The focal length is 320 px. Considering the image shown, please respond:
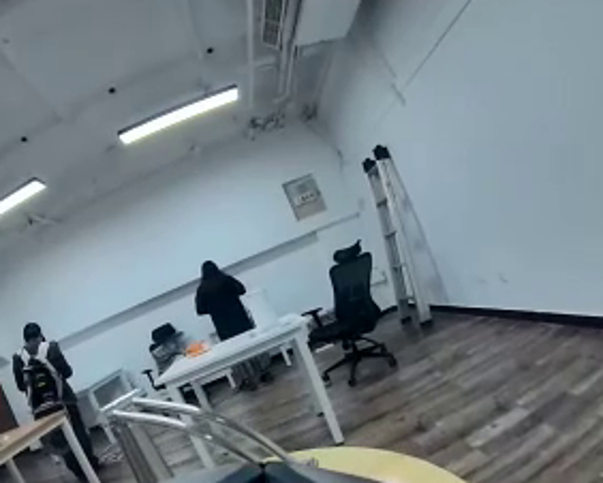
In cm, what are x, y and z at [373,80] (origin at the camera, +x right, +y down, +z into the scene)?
(75.0, -166.9, 326.5)

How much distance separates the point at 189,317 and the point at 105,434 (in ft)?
6.784

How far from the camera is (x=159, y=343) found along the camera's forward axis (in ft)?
13.177

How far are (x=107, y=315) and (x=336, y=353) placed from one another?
3238mm

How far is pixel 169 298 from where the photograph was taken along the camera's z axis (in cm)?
423.0

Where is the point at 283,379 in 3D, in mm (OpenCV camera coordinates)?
(-183, 1534, 3374)

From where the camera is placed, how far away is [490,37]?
183.1 centimetres

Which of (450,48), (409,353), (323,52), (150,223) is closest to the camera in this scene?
(450,48)

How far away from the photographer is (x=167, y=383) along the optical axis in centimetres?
153.3

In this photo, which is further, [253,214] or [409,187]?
[253,214]

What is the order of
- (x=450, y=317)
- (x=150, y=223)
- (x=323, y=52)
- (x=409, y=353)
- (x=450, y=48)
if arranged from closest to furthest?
(x=450, y=48) → (x=409, y=353) → (x=450, y=317) → (x=323, y=52) → (x=150, y=223)

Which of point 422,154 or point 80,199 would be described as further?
point 80,199

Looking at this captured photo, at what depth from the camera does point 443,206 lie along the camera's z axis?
2994mm

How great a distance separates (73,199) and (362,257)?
159.49 inches

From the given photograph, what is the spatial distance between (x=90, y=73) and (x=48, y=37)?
609 millimetres

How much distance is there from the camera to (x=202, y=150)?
4.606 meters

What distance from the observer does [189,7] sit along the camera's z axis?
245.3 cm

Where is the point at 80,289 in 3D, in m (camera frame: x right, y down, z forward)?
(-3.209, 0.604, 4.007)

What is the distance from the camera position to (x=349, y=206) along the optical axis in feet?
15.692

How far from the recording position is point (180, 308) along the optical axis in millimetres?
4230

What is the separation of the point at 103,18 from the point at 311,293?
155.17 inches

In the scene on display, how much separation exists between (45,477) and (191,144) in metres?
4.667
